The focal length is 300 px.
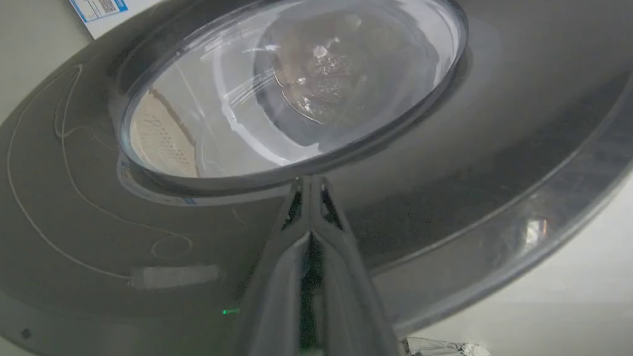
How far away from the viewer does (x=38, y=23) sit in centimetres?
47.6

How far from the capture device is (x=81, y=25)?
547 millimetres

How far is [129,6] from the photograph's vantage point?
53.4cm

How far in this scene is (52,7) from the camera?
0.495 metres

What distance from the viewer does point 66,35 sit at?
1.711 ft
